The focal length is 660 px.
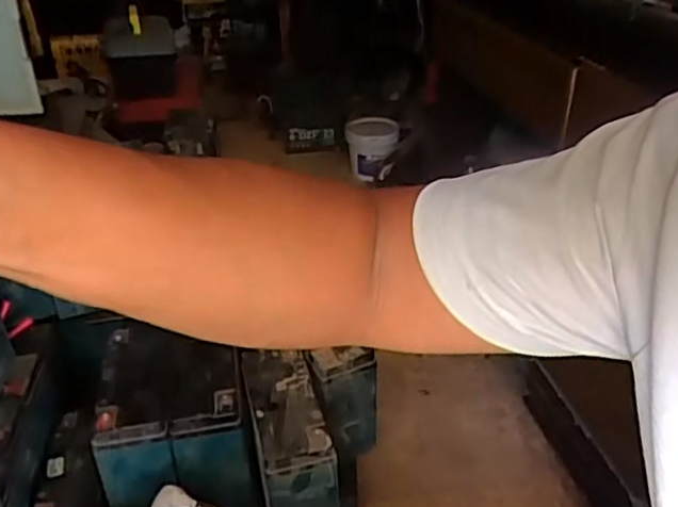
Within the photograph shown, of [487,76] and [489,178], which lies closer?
[489,178]

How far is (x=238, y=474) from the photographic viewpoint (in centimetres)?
74.0

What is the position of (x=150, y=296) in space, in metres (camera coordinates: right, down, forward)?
(-0.076, 0.017, 0.270)

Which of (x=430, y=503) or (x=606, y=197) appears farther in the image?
(x=430, y=503)

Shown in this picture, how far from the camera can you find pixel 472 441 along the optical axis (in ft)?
3.59

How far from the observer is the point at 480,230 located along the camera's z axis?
0.962ft

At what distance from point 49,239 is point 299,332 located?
0.443 feet

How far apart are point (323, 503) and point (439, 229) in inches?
19.44

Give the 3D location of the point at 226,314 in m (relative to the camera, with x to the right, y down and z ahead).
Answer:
(-0.050, 0.027, 0.293)

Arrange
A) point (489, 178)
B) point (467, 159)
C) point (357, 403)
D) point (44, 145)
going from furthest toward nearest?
point (467, 159) > point (357, 403) > point (489, 178) > point (44, 145)

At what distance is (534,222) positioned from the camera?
283mm

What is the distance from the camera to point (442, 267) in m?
0.30

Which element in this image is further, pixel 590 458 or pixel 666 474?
pixel 590 458

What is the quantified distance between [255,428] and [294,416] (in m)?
0.04

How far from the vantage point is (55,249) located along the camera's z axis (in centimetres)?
23.2

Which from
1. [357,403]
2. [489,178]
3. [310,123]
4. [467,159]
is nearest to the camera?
[489,178]

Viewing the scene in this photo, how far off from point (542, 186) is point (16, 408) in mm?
685

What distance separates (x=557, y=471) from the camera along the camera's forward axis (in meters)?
1.02

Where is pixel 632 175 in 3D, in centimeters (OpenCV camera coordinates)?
(11.8, -3.2, 26.1)

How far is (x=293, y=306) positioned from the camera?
0.31 meters

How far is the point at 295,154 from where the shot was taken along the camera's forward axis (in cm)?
202.0

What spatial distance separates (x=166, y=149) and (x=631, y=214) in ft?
3.33

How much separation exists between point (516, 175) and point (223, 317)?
149 mm
